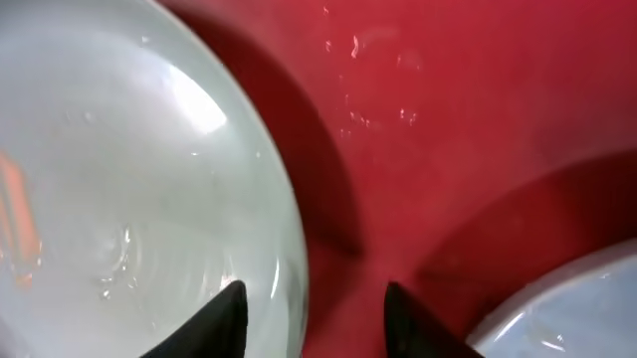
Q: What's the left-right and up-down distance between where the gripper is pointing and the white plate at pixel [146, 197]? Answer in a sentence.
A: To point right at the white plate at pixel [146, 197], I need to shift 6.0 centimetres to the left and 1.8 centimetres up.
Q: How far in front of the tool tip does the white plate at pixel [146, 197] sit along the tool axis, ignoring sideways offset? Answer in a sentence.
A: Moving straight along its axis, the tool tip reaches the level of the white plate at pixel [146, 197] after 2.8 centimetres.
